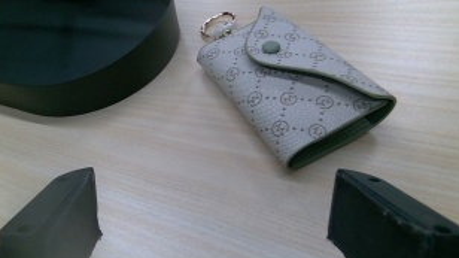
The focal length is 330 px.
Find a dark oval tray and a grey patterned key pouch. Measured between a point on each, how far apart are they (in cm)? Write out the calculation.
Dark oval tray: at (51, 51), depth ~ 27.3 cm
Grey patterned key pouch: at (309, 100), depth ~ 16.7 cm
Gap across the image ~ 18.8 cm
Depth gap = 27.3 - 16.7 = 10.6 cm
Straight-line distance = sqrt(gap across the image**2 + depth gap**2) = sqrt(18.8**2 + 10.6**2) = 21.6 cm
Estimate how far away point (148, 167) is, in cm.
18.8
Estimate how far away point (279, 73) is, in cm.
17.9
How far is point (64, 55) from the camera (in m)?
0.265
